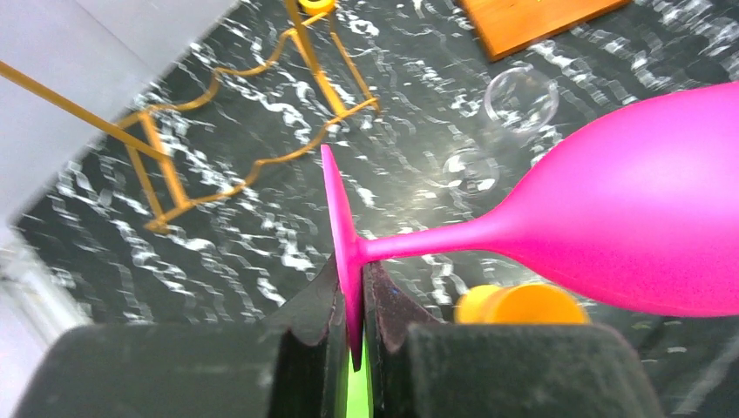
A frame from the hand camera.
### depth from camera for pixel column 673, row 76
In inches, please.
19.5in

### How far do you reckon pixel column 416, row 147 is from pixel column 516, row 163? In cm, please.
13.3cm

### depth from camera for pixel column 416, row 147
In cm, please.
51.0cm

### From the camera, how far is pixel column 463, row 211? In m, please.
0.490m

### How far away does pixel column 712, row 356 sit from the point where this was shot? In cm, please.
43.4cm

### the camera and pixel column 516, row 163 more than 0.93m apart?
no

